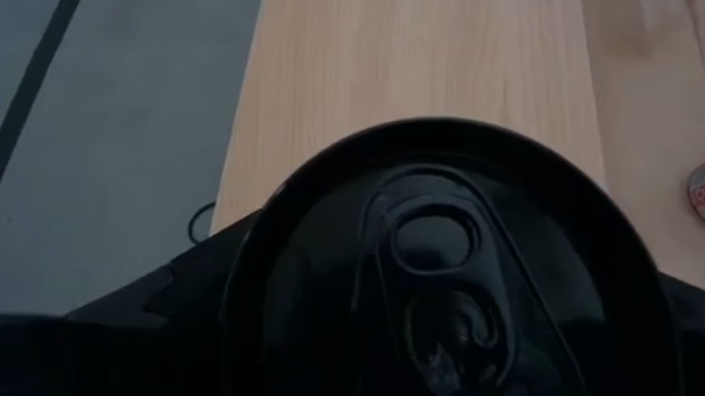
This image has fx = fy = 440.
Q1. Which horizontal and vertical shift centers the end effector on the shelf board at column 421, row 30?
(A) right by 0.028 metres and down by 0.036 metres
(B) left by 0.028 metres and down by 0.036 metres
(C) right by 0.028 metres and up by 0.036 metres
(D) left by 0.028 metres and up by 0.036 metres
A1. C

Q2. Give the along-axis distance from the fingertip plane to the shelf board at column 421, row 30.
(A) 0.326 metres
(B) 0.174 metres
A2. B

